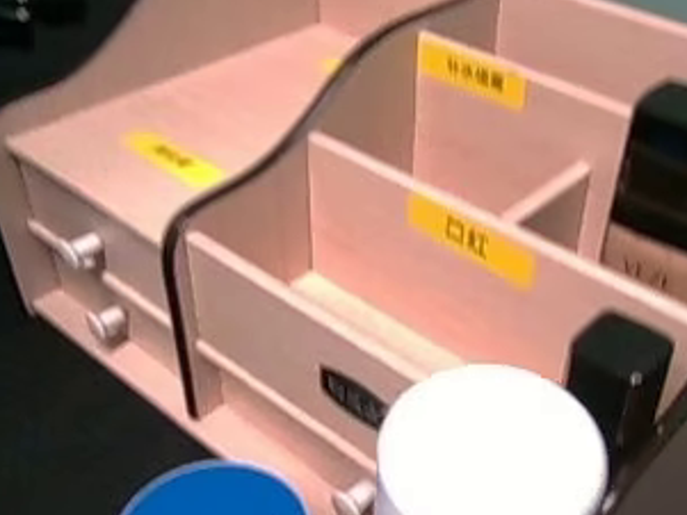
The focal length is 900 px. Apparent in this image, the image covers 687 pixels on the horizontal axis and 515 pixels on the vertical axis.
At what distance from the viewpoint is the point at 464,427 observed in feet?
0.426

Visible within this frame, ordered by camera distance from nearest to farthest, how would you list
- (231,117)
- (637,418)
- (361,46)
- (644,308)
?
(637,418), (644,308), (361,46), (231,117)

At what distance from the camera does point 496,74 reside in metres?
0.324

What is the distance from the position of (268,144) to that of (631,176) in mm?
154

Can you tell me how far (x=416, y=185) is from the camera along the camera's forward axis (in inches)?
11.49

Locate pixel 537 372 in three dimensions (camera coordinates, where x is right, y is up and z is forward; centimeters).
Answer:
(6.2, -3.7, 28.3)

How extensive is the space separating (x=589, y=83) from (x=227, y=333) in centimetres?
17.6

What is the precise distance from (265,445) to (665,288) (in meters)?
0.155

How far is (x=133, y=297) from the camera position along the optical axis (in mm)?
345

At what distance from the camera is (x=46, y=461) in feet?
1.101

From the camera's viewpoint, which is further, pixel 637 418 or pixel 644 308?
pixel 644 308

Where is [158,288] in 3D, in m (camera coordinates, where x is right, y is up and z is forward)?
(-0.065, -0.011, 0.328)

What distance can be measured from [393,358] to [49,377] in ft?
0.601

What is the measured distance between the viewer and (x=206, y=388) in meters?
0.338

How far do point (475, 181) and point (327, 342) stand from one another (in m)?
0.119

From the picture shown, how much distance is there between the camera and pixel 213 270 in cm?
29.6

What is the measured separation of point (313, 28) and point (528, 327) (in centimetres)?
23.1

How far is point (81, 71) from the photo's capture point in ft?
1.231

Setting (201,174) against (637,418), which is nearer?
(637,418)

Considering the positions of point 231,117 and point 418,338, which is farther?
point 231,117

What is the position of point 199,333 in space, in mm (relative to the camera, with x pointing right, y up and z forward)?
(-50, -27, 324)

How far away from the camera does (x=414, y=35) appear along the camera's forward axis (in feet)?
1.116

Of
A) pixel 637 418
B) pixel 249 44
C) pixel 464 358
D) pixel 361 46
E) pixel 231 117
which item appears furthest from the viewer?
pixel 249 44
